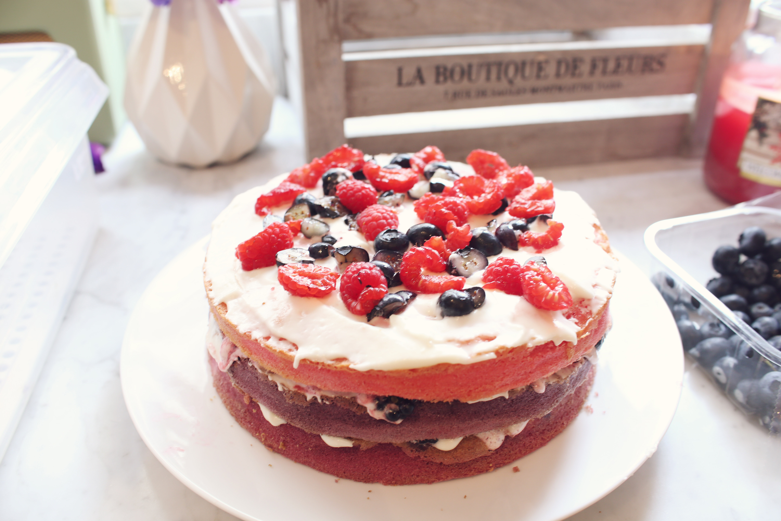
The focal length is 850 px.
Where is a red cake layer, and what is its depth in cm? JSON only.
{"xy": [390, 454], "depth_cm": 41.6}
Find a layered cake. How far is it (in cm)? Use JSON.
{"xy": [407, 314], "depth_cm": 40.1}
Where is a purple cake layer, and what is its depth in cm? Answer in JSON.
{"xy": [412, 424], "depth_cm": 40.3}
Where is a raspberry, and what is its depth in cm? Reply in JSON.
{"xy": [307, 279], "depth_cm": 41.4}
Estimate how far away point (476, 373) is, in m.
0.390
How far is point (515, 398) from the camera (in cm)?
41.1
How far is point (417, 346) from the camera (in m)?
0.383
